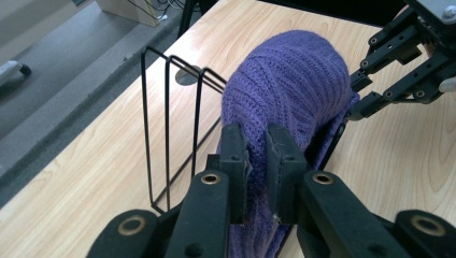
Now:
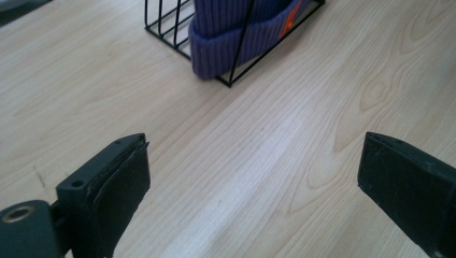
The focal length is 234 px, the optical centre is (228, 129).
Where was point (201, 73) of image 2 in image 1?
out of view
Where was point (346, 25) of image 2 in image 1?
[361, 175]
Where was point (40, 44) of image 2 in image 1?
[38, 240]
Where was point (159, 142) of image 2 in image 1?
out of view
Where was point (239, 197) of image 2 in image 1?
out of view
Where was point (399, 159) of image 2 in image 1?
on the gripper
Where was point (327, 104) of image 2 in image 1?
out of view
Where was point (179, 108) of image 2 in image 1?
out of view
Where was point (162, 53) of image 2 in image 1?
hidden
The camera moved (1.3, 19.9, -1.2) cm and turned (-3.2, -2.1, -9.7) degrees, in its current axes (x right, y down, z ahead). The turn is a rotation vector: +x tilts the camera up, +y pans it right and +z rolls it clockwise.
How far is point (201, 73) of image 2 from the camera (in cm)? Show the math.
Same point in image 1: out of view, so can't triangulate
Estimated depth ≈ 24.9 cm
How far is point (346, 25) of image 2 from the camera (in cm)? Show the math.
Same point in image 1: (361, 175)
Lens distortion: small
With the camera's turn undone = (361, 175) rotated by (3.2, 2.1, 9.7) degrees = (362, 185)
Parallax in y = 185 - 25 = 160 px
Pixels from centre = 185 - 129 = 56 px
Depth = (focal length × move down - pixels from centre × move ahead) / parallax = (234 × 19.9 - 56 × (-1.2)) / 160 = (4656.6 - (-67.2)) / 160 = 4723.8 / 160 = 29.5 cm
